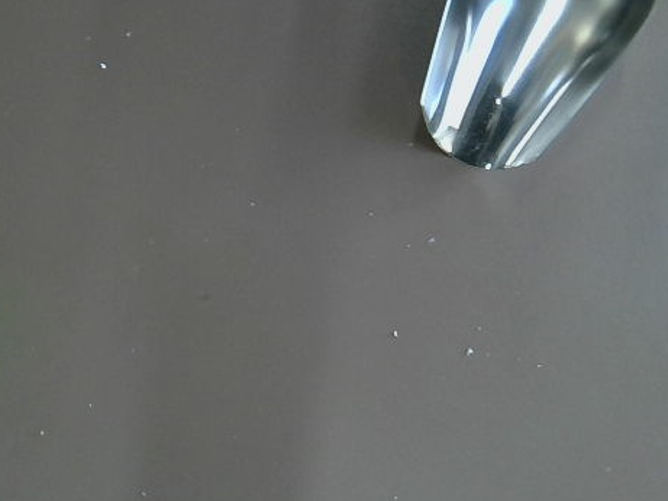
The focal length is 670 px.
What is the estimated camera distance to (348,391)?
1.208ft

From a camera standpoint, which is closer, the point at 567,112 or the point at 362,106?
the point at 567,112

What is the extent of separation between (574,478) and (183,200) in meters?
0.260

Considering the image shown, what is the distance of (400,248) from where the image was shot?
371 millimetres

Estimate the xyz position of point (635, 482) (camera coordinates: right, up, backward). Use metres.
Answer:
(0.158, -0.122, -0.360)

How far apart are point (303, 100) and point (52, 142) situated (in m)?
0.148

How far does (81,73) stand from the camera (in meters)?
0.384

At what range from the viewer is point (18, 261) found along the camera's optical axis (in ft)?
1.242

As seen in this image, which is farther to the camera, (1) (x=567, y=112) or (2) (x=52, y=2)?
(2) (x=52, y=2)

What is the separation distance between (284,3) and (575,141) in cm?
18.0

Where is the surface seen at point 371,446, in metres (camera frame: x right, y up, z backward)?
(0.020, -0.106, -0.366)

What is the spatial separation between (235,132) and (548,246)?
18.4 centimetres

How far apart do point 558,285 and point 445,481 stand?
0.121 metres

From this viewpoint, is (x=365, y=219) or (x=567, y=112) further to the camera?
(x=365, y=219)

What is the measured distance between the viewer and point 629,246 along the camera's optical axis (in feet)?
1.204

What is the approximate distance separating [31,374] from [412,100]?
26.5 centimetres

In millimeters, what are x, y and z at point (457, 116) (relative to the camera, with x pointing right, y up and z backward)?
(65, 71, -357)

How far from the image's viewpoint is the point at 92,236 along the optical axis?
0.378 meters

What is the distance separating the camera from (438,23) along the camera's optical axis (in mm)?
377

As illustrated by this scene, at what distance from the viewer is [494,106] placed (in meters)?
0.355

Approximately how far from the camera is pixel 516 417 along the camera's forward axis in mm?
364
